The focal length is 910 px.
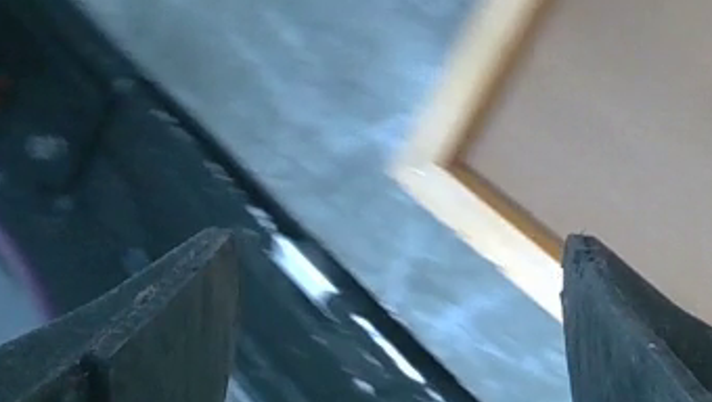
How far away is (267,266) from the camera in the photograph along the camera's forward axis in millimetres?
354

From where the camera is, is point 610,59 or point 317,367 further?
point 317,367

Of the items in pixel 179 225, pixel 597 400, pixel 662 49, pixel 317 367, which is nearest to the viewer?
pixel 597 400

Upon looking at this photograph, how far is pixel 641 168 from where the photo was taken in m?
0.260

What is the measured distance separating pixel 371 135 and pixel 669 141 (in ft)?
0.350

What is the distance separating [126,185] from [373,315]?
0.134 meters

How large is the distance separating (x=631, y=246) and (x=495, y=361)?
2.48 inches

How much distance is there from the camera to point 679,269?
256mm

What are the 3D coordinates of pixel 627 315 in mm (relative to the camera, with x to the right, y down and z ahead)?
(31, 13, 103)

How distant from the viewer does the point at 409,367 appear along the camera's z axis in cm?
31.9

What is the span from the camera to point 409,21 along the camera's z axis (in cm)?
30.5

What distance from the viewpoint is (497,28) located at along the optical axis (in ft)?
0.867

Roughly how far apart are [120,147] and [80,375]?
12.53 inches

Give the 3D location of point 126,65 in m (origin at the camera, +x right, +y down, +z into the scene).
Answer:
(-0.097, -0.058, 0.394)

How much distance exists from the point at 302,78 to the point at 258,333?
10.1cm

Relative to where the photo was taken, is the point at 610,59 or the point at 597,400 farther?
the point at 610,59

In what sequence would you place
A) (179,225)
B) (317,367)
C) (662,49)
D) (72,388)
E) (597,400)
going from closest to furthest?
(72,388)
(597,400)
(662,49)
(317,367)
(179,225)

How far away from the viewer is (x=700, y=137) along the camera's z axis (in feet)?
0.815

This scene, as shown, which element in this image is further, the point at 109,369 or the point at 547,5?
the point at 547,5

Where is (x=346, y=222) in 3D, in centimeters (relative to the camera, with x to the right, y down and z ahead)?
(-0.3, 0.7, 33.0)

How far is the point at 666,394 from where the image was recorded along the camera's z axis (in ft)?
0.268

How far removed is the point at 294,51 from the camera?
0.337 m

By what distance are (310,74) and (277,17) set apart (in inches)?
1.05
